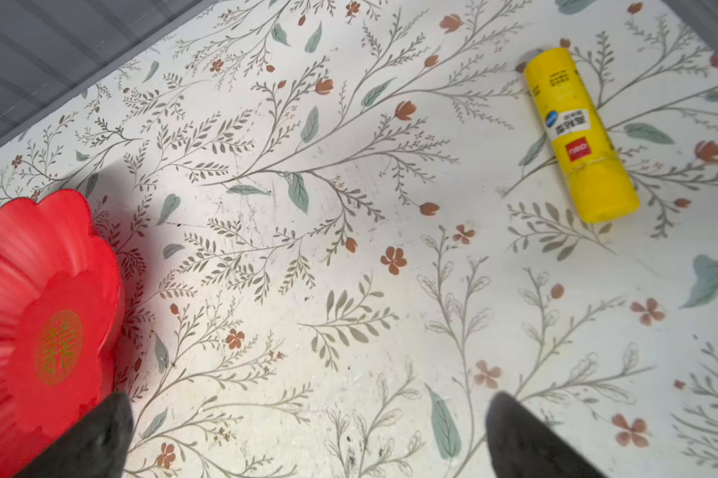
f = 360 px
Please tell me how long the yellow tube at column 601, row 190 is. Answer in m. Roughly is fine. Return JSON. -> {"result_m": 0.10}
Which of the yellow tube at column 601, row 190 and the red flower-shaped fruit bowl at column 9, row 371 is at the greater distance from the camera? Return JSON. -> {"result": "red flower-shaped fruit bowl"}
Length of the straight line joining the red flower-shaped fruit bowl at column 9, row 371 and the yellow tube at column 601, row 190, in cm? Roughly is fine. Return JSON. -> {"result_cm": 49}
